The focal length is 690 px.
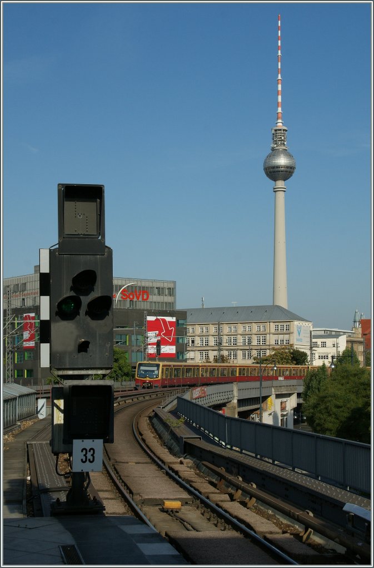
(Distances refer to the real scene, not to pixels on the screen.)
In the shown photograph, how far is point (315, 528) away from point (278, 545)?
4.51 ft

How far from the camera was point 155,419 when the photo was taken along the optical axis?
1702 inches

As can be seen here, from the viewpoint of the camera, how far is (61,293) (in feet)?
37.2

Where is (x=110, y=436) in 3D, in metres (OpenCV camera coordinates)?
(-1.30, 2.61, 11.78)

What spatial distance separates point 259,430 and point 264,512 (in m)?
6.03

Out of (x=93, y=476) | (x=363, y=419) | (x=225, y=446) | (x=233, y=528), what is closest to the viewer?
(x=233, y=528)

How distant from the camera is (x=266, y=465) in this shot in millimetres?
21391

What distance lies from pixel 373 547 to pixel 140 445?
21688 millimetres

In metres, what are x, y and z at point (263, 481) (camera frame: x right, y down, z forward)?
(2.25, 5.81, 20.22)

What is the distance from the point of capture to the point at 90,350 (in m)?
11.3

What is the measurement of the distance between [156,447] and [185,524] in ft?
52.0

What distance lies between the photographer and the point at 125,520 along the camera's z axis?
14547 mm

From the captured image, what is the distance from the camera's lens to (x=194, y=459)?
92.6ft

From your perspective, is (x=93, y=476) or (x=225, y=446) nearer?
(x=93, y=476)

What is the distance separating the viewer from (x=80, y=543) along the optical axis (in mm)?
11656

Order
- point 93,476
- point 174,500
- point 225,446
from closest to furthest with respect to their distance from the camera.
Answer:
point 174,500 < point 93,476 < point 225,446

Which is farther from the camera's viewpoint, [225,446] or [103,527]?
[225,446]

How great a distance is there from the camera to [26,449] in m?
27.2

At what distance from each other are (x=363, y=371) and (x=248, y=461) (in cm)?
5378

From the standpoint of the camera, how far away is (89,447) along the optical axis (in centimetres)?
1166

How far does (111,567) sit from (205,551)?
363 centimetres

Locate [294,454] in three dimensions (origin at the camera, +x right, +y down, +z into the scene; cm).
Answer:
(318, 504, 2033)

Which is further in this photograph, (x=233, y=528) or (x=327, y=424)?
(x=327, y=424)
